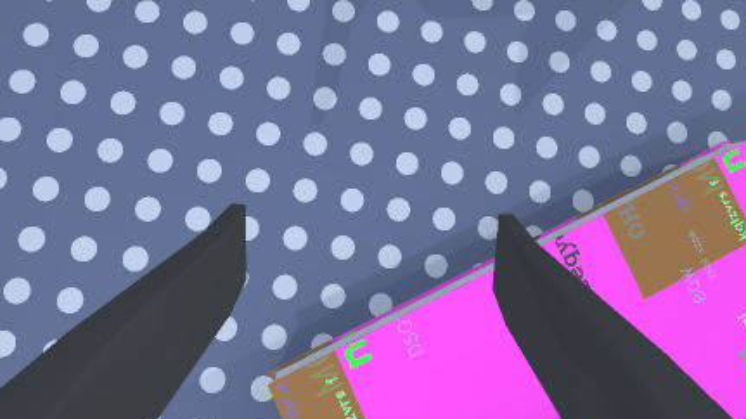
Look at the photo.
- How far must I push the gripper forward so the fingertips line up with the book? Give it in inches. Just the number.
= 2.0
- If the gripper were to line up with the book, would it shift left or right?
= right
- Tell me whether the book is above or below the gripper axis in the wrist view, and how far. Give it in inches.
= down: 1.3
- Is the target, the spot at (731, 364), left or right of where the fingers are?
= right
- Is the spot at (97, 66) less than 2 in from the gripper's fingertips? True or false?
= False
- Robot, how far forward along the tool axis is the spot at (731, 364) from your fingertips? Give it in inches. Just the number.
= 1.6
